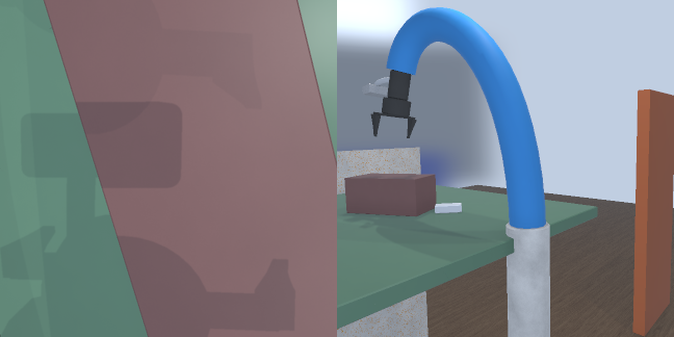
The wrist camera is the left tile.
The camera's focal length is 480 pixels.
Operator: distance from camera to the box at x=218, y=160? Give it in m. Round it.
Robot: 0.22 m
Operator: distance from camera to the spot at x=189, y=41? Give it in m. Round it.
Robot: 0.21 m
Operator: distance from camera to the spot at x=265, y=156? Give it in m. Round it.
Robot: 0.22 m
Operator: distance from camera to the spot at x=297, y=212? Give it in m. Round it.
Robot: 0.22 m
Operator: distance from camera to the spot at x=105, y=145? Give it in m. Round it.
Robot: 0.23 m
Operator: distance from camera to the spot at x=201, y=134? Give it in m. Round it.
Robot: 0.22 m
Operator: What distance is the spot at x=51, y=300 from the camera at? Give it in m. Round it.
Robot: 0.36 m
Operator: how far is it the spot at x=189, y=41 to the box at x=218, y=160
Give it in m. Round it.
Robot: 0.06 m
